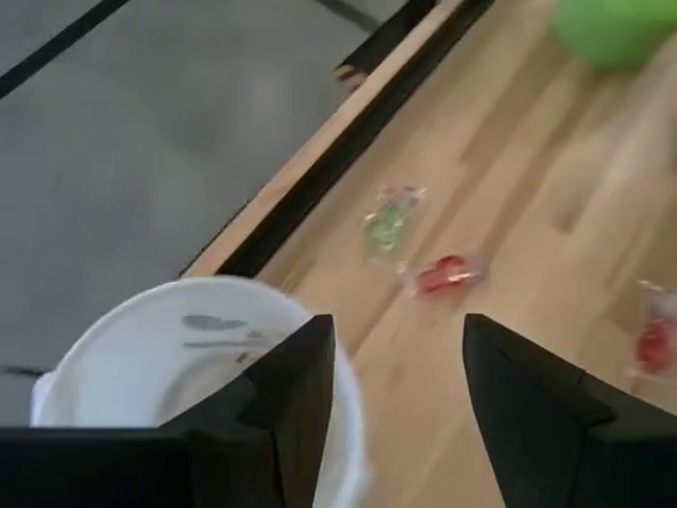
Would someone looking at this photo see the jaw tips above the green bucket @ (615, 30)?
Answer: No.
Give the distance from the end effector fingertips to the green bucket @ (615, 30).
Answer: Around 0.422 m to the green bucket.
